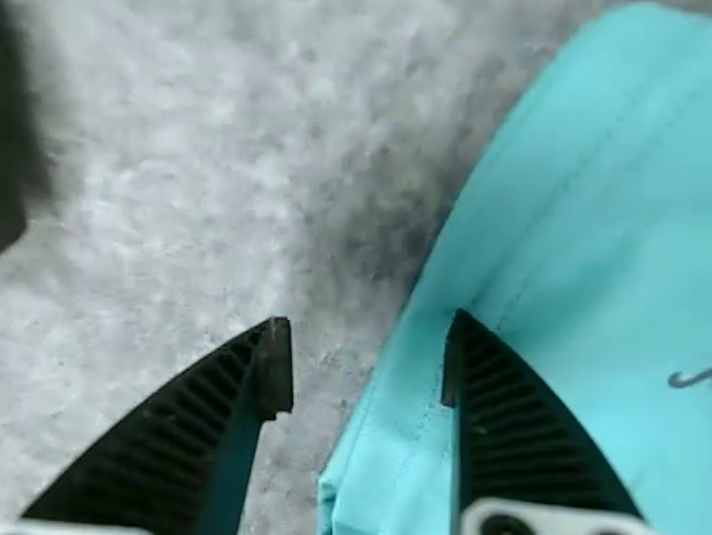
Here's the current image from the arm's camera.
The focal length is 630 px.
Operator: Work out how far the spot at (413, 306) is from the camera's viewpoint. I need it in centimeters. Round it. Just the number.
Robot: 13
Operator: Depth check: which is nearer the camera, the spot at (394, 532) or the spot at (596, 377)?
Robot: spot at (596, 377)
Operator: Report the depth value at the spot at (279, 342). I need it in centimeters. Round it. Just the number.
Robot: 12
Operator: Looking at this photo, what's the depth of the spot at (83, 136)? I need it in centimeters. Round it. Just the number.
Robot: 11
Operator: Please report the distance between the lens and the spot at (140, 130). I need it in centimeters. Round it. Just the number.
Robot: 11
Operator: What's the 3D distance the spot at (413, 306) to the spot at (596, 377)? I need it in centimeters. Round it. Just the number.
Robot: 4
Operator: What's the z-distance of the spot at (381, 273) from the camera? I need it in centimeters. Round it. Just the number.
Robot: 13
